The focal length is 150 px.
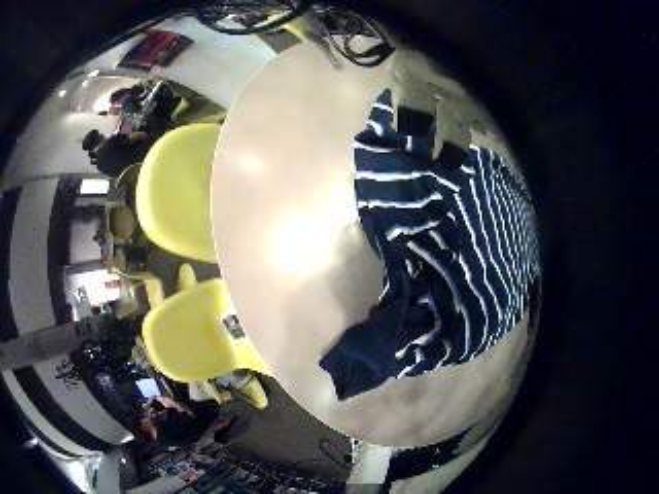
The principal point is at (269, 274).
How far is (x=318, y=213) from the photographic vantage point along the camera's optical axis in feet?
0.53

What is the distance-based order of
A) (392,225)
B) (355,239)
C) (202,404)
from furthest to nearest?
(202,404)
(355,239)
(392,225)

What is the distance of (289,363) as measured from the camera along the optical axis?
210mm

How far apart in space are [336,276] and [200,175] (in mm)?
430

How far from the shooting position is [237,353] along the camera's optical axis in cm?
75.2

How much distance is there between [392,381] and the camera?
132 millimetres

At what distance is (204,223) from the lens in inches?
15.11

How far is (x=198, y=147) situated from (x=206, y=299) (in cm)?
60.5

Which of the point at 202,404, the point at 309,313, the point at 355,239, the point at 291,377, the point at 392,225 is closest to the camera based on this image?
the point at 392,225

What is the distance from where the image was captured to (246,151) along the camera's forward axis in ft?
0.65

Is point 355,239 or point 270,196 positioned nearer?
point 355,239

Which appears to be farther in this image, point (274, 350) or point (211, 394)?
point (211, 394)

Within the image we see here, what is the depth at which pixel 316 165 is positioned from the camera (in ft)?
0.50

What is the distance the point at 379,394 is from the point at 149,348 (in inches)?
30.00

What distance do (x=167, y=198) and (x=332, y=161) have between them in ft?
1.25

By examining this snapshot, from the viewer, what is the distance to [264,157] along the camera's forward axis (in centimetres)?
18.4

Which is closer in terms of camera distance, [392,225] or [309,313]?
[392,225]

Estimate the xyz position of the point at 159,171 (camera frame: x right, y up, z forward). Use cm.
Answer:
(-27.9, 26.3, 29.7)

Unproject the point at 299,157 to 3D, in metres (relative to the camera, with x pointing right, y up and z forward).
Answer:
(0.039, 0.144, 0.160)

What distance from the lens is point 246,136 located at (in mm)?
194

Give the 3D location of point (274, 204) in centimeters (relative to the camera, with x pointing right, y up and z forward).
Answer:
(0.9, 8.9, 18.8)

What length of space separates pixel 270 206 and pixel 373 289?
0.515 feet
